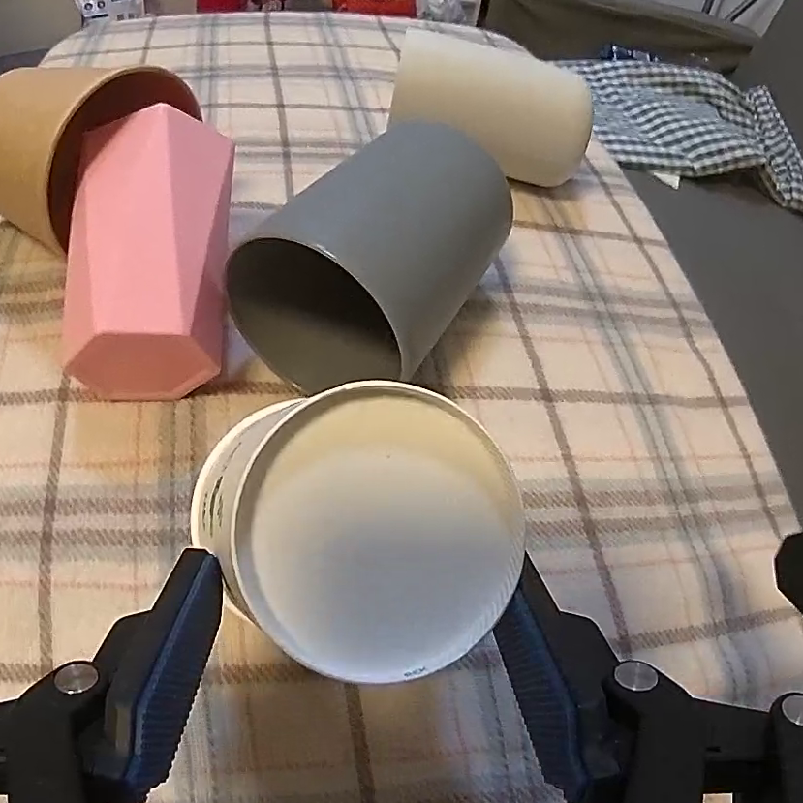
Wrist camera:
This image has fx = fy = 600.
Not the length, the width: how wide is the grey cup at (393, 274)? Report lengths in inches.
2.5
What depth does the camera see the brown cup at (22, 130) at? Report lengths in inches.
7.1
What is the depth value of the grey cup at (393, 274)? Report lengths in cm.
16.7
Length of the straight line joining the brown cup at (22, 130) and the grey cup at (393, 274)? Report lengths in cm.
15.0
